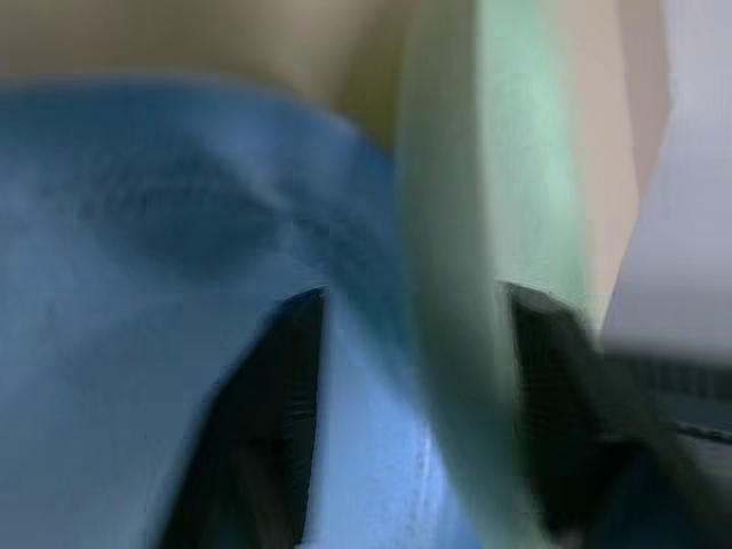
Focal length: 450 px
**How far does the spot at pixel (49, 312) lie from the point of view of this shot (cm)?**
Roughly 7.7 centimeters

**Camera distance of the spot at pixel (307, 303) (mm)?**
Roughly 90 millimeters

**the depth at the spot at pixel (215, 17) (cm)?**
Roughly 10.2 centimeters

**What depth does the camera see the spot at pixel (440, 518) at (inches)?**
Roughly 6.5 inches

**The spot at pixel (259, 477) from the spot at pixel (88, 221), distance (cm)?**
Roughly 5.4 centimeters

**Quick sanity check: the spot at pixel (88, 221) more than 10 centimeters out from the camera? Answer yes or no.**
No

